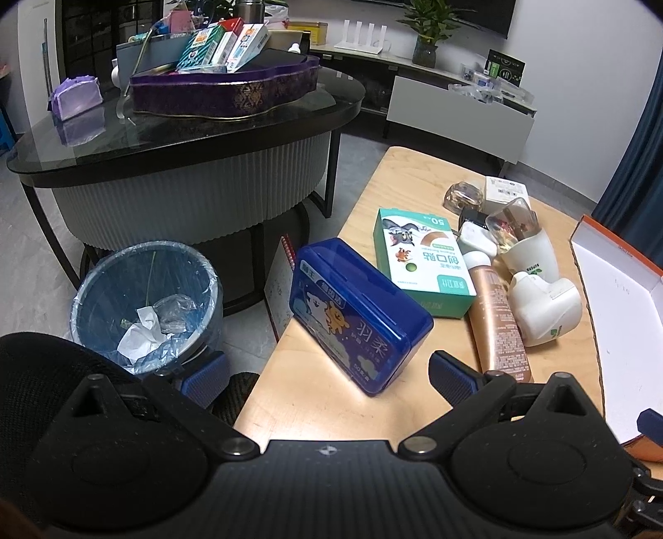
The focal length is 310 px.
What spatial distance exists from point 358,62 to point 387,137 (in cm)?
44.1

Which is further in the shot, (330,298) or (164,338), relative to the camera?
(164,338)

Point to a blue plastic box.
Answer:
[359, 313]

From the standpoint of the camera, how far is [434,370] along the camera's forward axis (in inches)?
5.27

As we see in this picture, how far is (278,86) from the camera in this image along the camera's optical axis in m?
0.375

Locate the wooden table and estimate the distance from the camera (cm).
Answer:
(332, 406), 20.2 cm

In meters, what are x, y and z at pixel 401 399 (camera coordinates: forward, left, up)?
(0.211, -0.052, -0.083)

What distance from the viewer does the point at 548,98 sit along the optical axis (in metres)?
1.132

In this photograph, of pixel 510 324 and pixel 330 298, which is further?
pixel 510 324

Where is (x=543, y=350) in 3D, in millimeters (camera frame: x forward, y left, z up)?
(249, -210, -66)

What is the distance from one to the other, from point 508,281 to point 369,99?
1338mm

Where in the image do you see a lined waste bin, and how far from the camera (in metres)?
(145, 303), 0.467 metres

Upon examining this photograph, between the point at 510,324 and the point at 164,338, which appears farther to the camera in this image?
the point at 164,338

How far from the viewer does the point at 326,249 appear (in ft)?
0.667

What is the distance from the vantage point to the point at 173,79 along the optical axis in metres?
0.299

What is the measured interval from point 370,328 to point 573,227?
49.1 cm

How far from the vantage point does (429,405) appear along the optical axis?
0.209 metres

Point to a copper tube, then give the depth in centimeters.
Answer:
[497,319], 22.5 centimeters

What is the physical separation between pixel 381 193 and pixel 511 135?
1.059m

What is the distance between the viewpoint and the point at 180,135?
327 mm

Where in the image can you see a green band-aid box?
(421, 259)

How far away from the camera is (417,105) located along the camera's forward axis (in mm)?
1087

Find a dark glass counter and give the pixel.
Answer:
(187,137)
